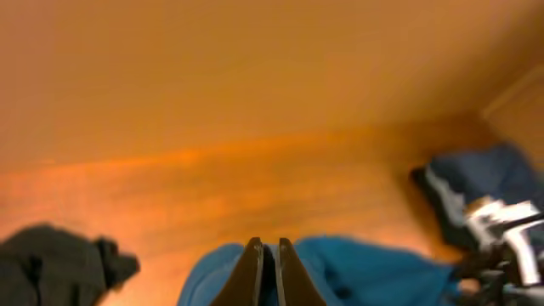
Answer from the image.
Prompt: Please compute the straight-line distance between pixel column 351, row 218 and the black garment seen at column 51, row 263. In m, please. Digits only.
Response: 0.549

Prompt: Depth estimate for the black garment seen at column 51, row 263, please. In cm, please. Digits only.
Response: 43.5

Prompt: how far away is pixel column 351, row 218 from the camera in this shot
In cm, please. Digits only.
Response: 59.7

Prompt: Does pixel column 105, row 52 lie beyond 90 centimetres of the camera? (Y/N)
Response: N

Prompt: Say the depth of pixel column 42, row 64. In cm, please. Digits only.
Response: 41.1

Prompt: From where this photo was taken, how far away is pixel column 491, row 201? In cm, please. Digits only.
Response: 28.6

